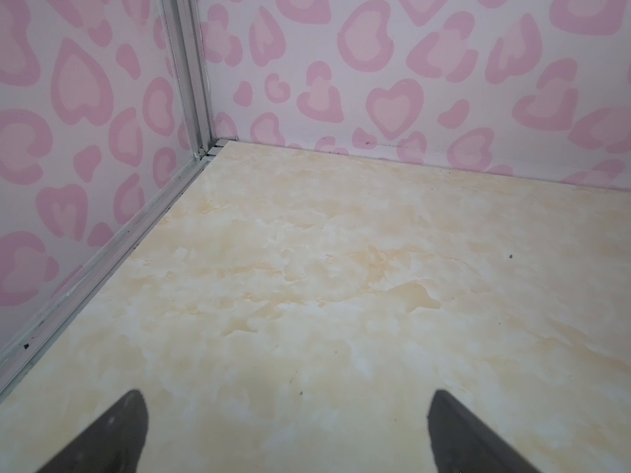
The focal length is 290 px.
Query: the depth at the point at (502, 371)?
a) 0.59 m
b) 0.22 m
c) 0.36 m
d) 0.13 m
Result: b)
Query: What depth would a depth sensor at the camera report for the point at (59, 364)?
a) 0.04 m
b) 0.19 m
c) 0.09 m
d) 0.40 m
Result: b)
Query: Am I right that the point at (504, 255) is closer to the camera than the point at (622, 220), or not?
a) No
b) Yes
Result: b)
